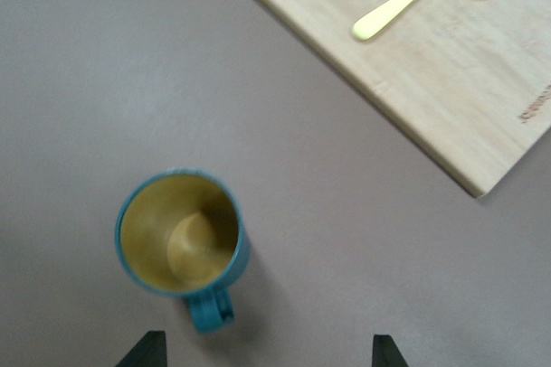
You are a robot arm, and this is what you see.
If the cup @ (182, 243) were pushed a little toward the left edge of the frame, would it get farther from the centre?

yes

Would cropping away the left half of the photo leave the cup @ (182, 243) in it?

no

